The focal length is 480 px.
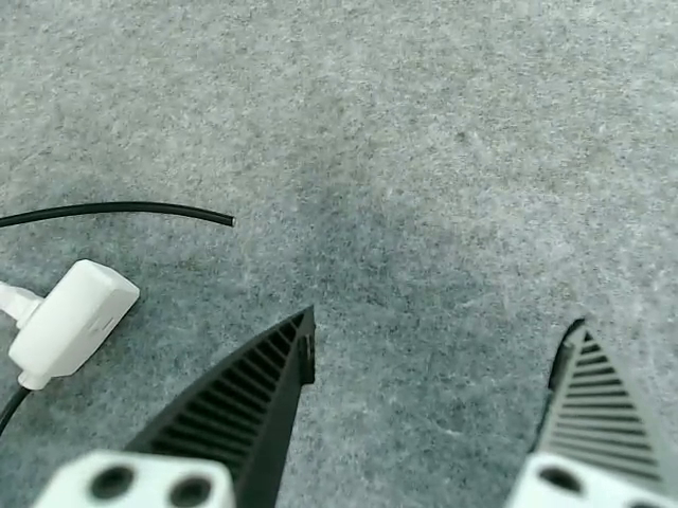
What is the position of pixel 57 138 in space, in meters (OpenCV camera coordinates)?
(-0.154, -0.064, 0.264)

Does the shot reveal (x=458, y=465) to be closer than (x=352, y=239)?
Yes

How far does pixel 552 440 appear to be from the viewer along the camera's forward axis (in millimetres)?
81

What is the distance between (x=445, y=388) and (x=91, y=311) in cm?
14.8

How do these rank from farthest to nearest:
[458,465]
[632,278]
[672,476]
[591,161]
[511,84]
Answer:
[511,84] → [591,161] → [632,278] → [458,465] → [672,476]

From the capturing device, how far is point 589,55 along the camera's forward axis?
0.258 metres

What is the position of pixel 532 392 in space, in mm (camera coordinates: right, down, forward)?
(78, 56, 195)

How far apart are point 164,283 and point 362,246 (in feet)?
0.311

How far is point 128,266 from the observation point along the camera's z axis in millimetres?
231

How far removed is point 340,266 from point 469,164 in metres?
0.083

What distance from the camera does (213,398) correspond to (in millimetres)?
95

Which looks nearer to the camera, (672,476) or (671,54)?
(672,476)

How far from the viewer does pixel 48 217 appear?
0.805 feet

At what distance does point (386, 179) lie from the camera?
23.7cm

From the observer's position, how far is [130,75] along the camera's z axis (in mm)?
277

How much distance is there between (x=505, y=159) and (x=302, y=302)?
0.122 m

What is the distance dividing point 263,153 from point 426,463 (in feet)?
0.541

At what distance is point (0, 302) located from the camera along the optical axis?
20.0 centimetres

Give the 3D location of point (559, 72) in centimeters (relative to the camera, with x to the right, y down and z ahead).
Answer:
(11.7, -9.6, 25.4)

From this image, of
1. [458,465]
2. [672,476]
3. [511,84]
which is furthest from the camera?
[511,84]

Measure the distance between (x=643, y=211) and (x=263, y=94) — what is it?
0.199m

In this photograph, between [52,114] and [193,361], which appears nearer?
[193,361]

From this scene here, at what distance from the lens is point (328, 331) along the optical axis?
8.29 inches
